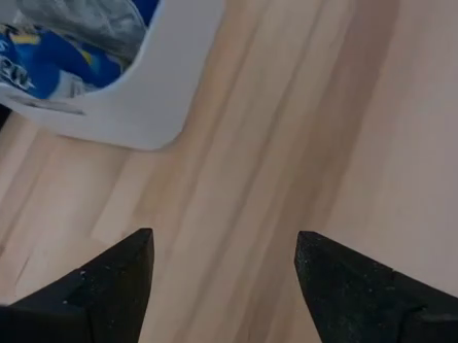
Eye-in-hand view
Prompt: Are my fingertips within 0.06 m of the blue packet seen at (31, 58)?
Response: No.

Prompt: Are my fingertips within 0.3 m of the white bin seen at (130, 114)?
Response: Yes.

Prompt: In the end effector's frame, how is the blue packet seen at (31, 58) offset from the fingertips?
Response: 0.087 m to the left, 0.060 m up and 0.065 m forward.

